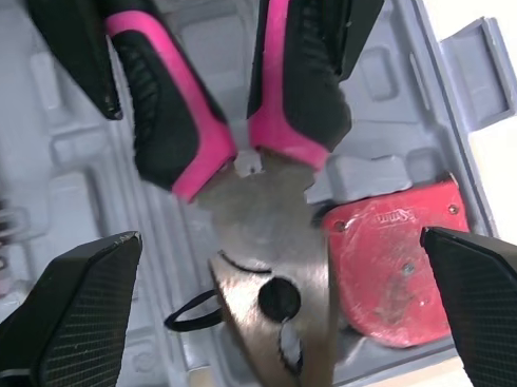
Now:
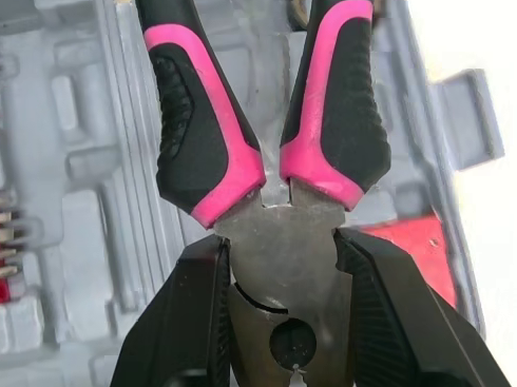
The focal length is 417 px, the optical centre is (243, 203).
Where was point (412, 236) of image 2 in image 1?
[428, 204]
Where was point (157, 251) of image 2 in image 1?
[153, 230]
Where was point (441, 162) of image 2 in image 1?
[455, 124]
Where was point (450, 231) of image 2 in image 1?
[468, 195]
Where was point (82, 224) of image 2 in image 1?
[71, 209]
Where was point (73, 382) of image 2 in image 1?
hidden
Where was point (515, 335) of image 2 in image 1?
out of view
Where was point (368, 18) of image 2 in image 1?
moved
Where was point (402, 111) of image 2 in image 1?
[409, 72]
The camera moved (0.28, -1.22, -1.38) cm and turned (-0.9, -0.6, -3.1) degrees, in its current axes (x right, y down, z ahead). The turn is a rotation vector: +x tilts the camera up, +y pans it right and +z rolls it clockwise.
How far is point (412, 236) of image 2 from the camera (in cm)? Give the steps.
In image 1: (428, 204)
Lens distortion: small
Corrected for the turn = (428, 204) rotated by (0.9, 0.6, 3.1) degrees = (433, 208)
Shift in y = 208 - 236 = -28 px
Pixels from centre = 208 - 203 = 5 px
Depth = (focal length · move down - pixels from centre · move ahead) / shift = (417 · (-1.22) - 5 · (-1.38)) / (-28) = (-508.74 - (-6.9)) / (-28) = -501.84 / (-28) = 17.9 cm
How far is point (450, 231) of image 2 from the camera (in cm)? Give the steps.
In image 1: (468, 195)
Lens distortion: small
Corrected for the turn = (468, 195) rotated by (0.9, 0.6, 3.1) degrees = (474, 201)
Shift in y = 201 - 231 = -30 px
Pixels from centre = 201 - 203 = -2 px
Depth = (focal length · move down - pixels from centre · move ahead) / shift = (417 · (-1.22) - (-2) · (-1.38)) / (-30) = (-508.74 - 2.76) / (-30) = -511.5 / (-30) = 17.1 cm
